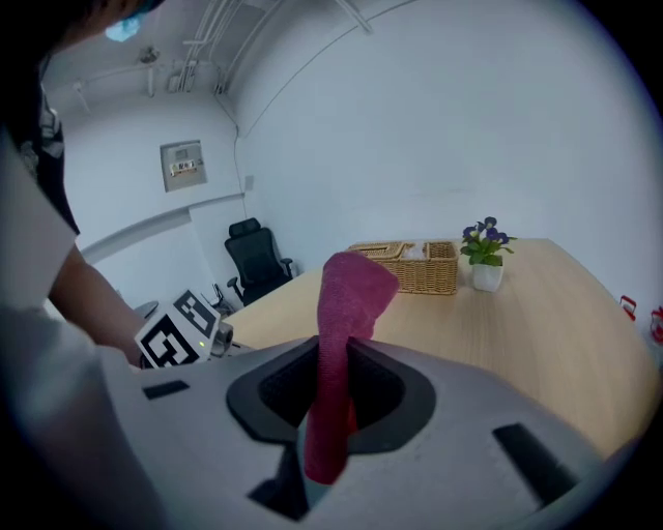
closer one (the cloth near x=347, y=301, point x=470, y=252):
the cloth near x=347, y=301
closer one (point x=204, y=229, point x=339, y=242):
point x=339, y=242
closer one (point x=254, y=179, point x=293, y=318):
point x=293, y=318
closer one (point x=415, y=207, point x=190, y=221):
point x=415, y=207
3D distance between the cloth near x=347, y=301 and point x=339, y=242:
108.5 cm
